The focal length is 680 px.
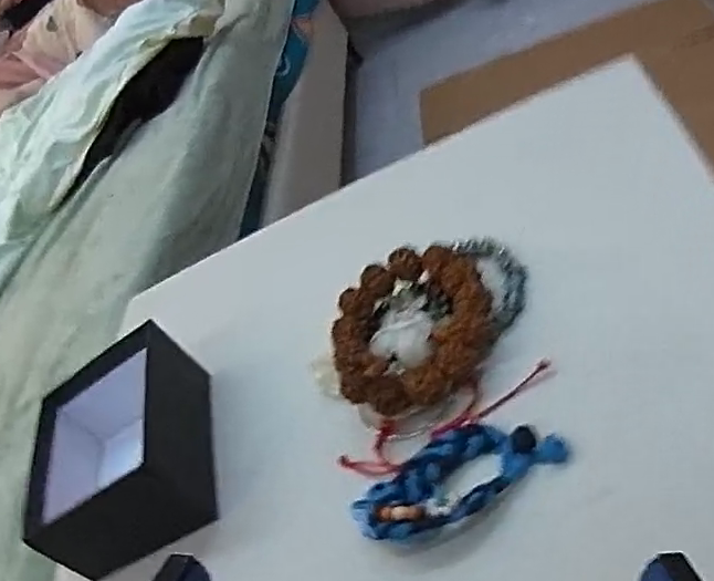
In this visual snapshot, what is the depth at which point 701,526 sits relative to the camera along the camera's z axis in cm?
20.6

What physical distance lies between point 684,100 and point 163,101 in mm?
836

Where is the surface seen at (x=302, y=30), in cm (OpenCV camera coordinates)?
(-12.1, -54.7, 135.9)

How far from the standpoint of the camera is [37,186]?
0.90m

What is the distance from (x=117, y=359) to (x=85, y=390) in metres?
0.04

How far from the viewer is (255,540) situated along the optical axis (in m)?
0.32

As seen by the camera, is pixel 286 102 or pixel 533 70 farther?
pixel 533 70

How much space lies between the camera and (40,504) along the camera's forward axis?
0.36 metres

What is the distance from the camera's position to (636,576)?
208mm

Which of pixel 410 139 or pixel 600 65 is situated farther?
pixel 410 139

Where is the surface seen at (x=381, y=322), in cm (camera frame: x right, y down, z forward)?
(1.3, 1.6, 35.1)

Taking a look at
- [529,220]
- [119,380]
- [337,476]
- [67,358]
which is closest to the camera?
[337,476]

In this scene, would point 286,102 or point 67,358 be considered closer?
point 67,358

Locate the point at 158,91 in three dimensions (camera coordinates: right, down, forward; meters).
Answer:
(-0.290, -0.295, 0.940)

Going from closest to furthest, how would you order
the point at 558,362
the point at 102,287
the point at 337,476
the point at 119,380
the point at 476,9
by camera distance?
the point at 558,362 → the point at 337,476 → the point at 119,380 → the point at 102,287 → the point at 476,9

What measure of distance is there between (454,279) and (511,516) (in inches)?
4.84

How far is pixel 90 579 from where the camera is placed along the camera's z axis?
36.3cm

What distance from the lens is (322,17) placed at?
61.80 inches

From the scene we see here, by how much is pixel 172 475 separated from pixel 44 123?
1.16 metres

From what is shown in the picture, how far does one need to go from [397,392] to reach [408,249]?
8.5cm

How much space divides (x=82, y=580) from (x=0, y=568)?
12.5 cm

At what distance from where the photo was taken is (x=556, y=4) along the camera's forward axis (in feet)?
4.96

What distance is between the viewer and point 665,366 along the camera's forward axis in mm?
259
